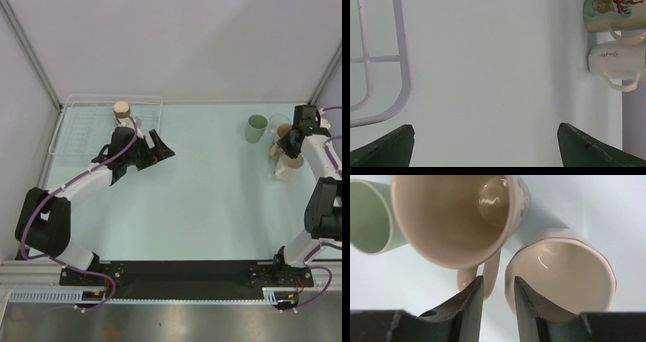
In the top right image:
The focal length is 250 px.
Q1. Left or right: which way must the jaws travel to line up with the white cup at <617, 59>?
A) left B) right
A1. B

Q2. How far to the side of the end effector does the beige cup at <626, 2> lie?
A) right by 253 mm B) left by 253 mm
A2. A

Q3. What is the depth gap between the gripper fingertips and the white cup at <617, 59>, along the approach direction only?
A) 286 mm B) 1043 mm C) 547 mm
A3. A

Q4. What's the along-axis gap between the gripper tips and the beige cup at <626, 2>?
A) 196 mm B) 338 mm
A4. B

